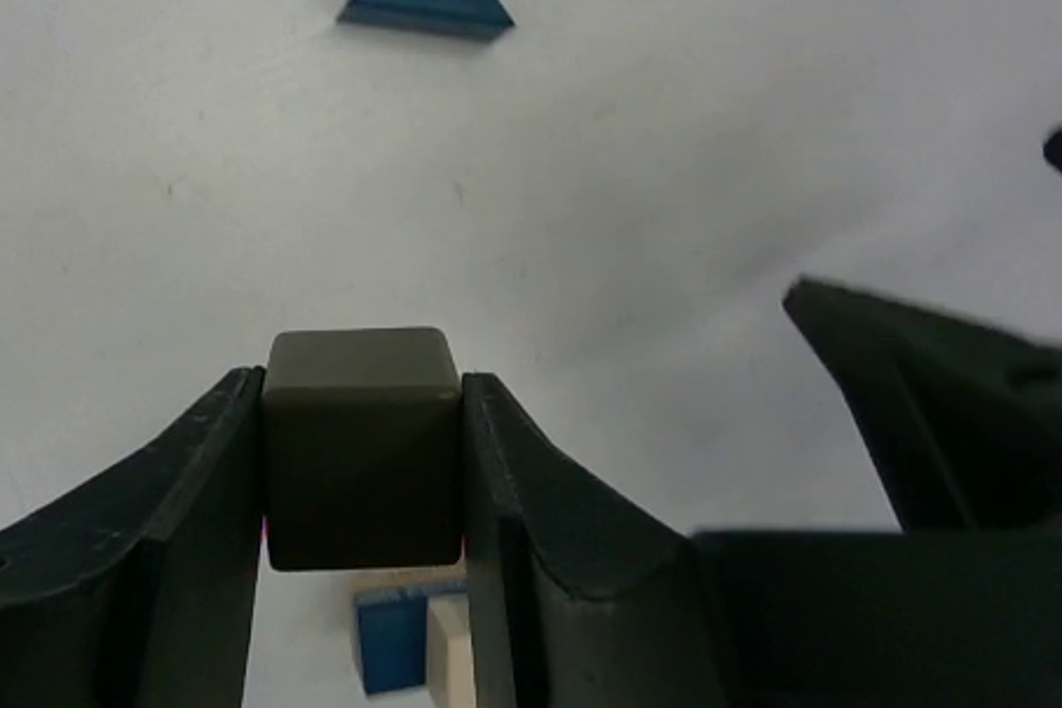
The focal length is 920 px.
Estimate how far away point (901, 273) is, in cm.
37.3
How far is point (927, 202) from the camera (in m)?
0.373
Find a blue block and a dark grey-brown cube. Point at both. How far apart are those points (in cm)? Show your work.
Blue block: at (395, 638), depth ~ 30.9 cm
Dark grey-brown cube: at (362, 448), depth ~ 13.2 cm
Difference across the image ~ 9.6 cm
Depth difference = 30.9 - 13.2 = 17.7 cm
Total distance = sqrt(difference across the image**2 + depth difference**2) = sqrt(9.6**2 + 17.7**2) = 20.1 cm
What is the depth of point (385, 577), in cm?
33.6
